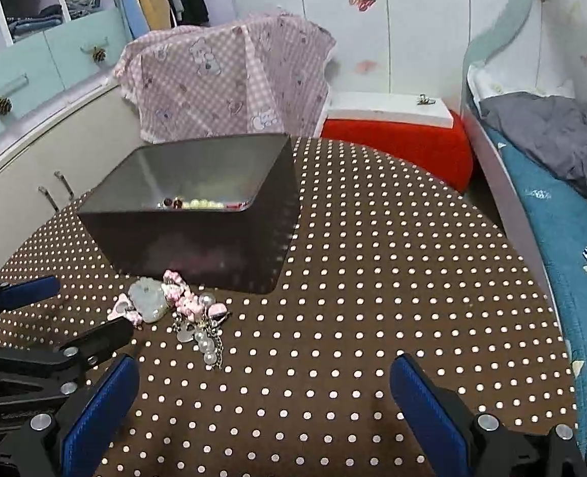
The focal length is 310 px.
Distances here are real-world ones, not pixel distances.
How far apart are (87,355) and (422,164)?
140.1 centimetres

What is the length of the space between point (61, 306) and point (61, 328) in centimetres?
2.6

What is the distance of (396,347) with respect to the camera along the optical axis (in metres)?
0.162

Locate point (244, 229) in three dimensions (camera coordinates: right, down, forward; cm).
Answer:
(-2.6, -0.5, 16.4)

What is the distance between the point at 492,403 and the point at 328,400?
0.093 metres

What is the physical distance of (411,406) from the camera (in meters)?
0.090

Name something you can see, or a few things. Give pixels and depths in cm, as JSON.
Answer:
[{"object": "red stool", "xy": [397, 142], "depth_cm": 125.3}, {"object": "white cabinet", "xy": [26, 182], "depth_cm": 58.8}, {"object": "pink checked cloth", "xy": [229, 81], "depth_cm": 85.3}]

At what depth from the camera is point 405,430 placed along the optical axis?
126 millimetres

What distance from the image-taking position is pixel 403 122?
4.007 feet

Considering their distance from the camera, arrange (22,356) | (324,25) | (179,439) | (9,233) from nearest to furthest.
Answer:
(22,356) < (179,439) < (9,233) < (324,25)

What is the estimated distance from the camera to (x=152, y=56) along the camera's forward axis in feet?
2.751

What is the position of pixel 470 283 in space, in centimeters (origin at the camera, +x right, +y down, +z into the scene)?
(12.1, 2.7, 18.8)

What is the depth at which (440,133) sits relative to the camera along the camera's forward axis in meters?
1.162

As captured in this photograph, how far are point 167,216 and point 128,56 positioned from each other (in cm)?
104.7

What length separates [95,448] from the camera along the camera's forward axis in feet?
0.197

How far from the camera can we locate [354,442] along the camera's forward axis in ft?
0.413

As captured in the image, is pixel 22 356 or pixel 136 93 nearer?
pixel 22 356

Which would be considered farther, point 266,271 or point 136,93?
point 136,93
